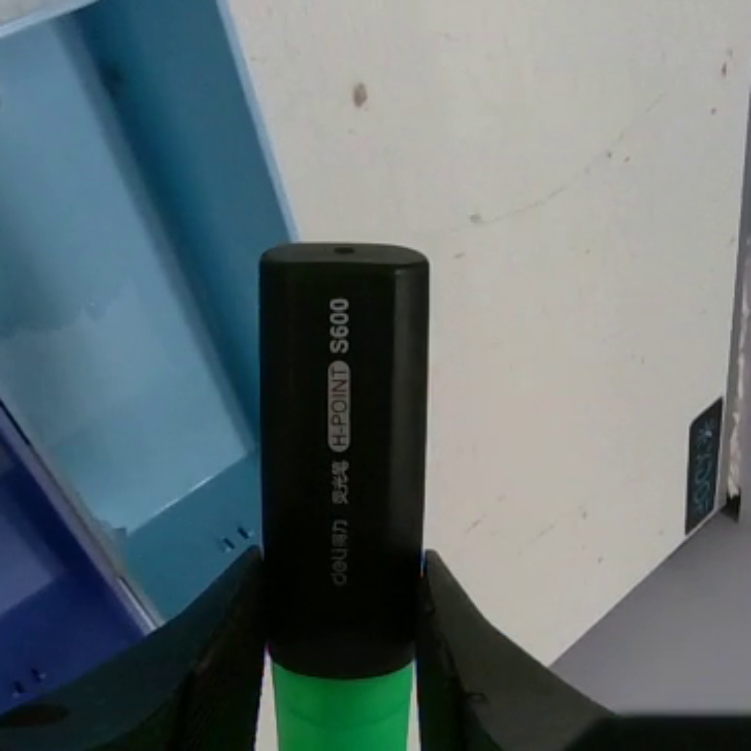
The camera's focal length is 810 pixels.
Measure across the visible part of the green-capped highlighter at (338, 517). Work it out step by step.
True size ≈ 2.5 cm
Edges: (265, 517), (421, 517)
Size in the image = 421 - 265 = 156 px
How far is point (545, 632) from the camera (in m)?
0.51
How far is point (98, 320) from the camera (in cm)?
23.5
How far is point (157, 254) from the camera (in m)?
0.24
